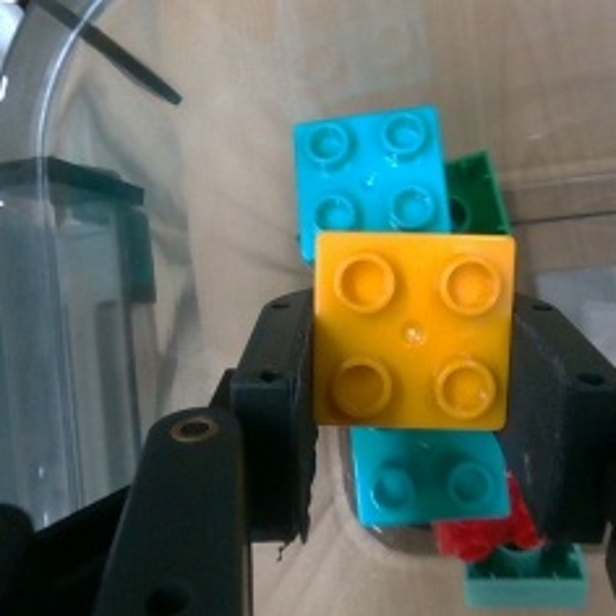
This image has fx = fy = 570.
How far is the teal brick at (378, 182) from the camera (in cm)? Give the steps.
Physical size: about 3.1 cm
Edge pixels: (297, 193), (445, 173)
Apparent size = sqrt((445 - 297)^2 + (193 - 173)^2) = 149 px
Depth = focal length * physical size / apparent size = 570 * 3.1 / 149 = 11.9 cm
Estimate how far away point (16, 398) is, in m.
0.095
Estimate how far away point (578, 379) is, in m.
0.074
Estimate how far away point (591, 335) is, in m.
0.184
